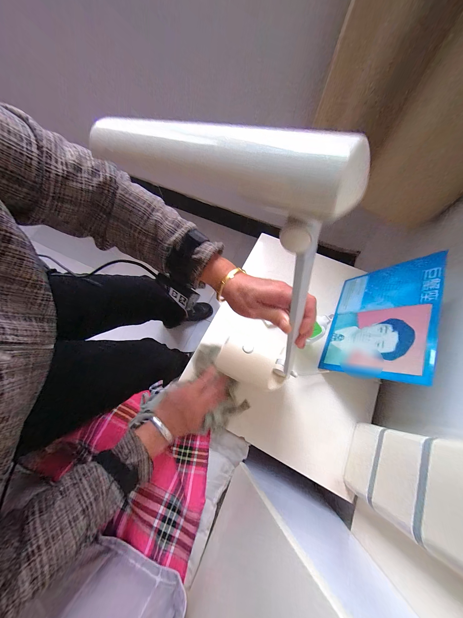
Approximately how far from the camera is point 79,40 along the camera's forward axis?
71.8 cm

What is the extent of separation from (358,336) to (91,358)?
0.58 m

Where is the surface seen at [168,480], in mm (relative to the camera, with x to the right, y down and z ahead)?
(-114, 309, 361)

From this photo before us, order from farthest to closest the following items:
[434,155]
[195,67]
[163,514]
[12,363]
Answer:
[195,67], [434,155], [163,514], [12,363]

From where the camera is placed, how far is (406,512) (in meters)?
0.25

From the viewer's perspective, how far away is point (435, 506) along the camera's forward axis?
0.23m

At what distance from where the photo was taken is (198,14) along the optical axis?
0.52 m

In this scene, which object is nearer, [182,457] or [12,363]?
[12,363]

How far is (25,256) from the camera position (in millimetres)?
192

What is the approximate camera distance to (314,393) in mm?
438

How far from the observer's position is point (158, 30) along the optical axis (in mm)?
630

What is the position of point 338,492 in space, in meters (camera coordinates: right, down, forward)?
(0.196, 0.336, 0.366)

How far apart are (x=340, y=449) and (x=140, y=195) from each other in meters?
0.56

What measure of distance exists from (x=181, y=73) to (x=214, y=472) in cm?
116.4

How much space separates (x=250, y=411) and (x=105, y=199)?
1.445ft

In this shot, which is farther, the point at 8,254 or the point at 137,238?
the point at 137,238

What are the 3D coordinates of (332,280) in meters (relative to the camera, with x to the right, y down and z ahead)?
(0.286, -0.079, 0.566)

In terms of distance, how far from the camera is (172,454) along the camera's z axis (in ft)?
1.21

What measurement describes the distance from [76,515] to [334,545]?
1.304ft

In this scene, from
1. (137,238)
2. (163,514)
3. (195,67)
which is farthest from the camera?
(195,67)

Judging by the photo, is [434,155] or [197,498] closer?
[197,498]

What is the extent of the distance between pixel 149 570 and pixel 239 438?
22.6 centimetres

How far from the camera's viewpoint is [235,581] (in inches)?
31.43
